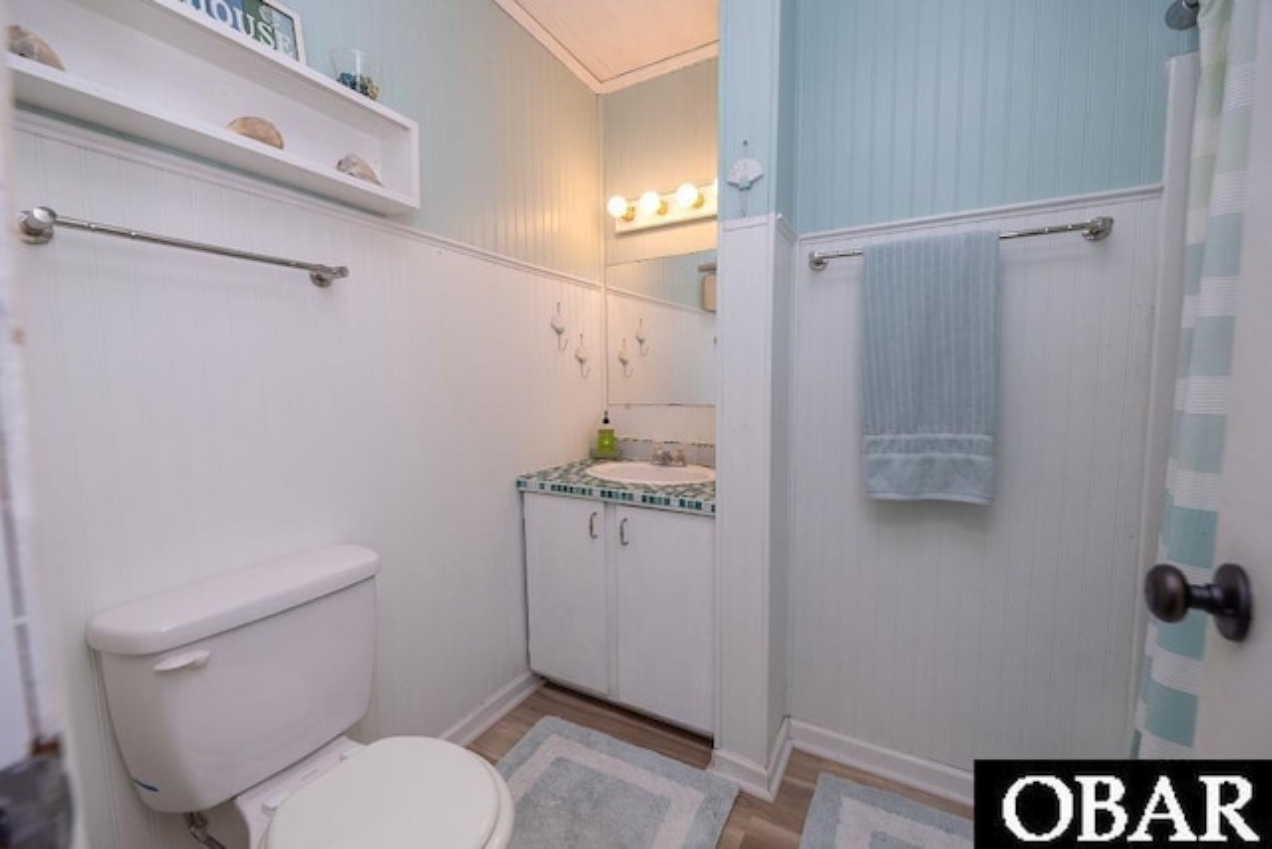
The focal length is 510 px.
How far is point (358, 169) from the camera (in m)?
1.298
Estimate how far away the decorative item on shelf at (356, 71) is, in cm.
129.0
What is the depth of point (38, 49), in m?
0.821
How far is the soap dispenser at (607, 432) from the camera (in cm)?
232.2
